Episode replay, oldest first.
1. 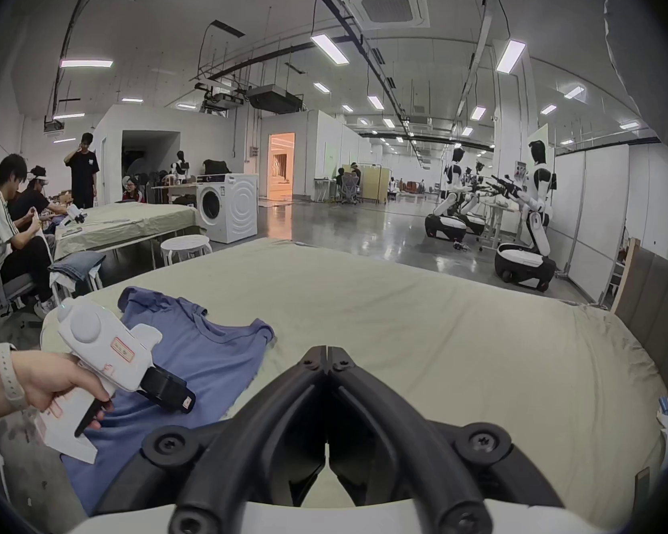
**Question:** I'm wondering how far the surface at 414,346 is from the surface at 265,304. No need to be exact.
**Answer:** ~0.4 metres

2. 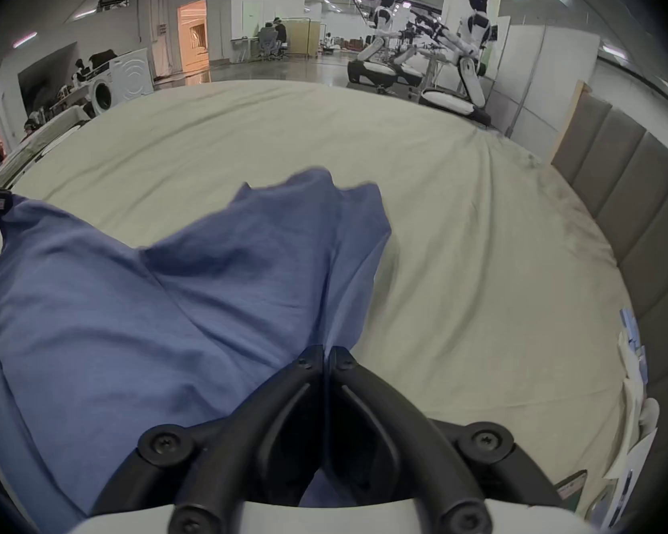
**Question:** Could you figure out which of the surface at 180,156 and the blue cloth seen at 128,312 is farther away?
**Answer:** That's the surface at 180,156.

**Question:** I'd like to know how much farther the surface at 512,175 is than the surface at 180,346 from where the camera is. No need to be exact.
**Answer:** by 0.2 metres

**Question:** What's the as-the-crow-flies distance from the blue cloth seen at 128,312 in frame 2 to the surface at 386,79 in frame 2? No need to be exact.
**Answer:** Estimated: 3.8 metres.

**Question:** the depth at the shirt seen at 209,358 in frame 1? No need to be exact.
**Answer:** It's about 0.4 metres away.

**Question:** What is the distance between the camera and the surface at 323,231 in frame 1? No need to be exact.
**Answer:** Its depth is about 3.6 metres.

